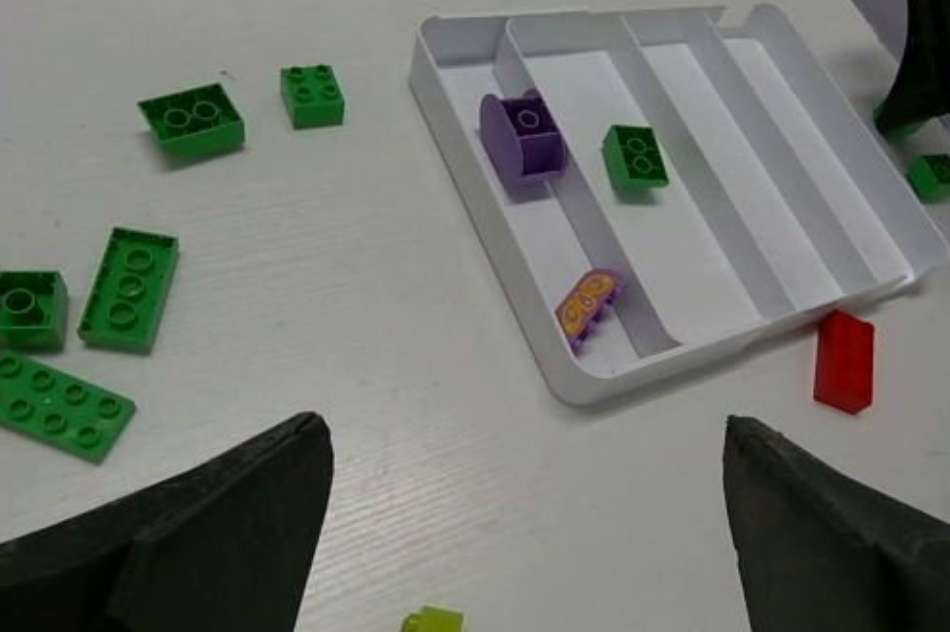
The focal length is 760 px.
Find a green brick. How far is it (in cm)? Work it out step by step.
Position in the image: (24, 396)
Endpoints: (35, 438), (62, 374)
Apparent size = √((62 − 35)² + (438 − 374)²) = 69 px
Physical size ≈ 3.1 cm
Depth = focal length × physical size / apparent size = 760 × 3.1 / 69 = 34.1 cm
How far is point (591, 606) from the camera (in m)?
0.392
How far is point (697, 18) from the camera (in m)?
0.598
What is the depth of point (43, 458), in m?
0.345
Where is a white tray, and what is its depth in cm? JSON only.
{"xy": [785, 219], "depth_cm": 56.2}
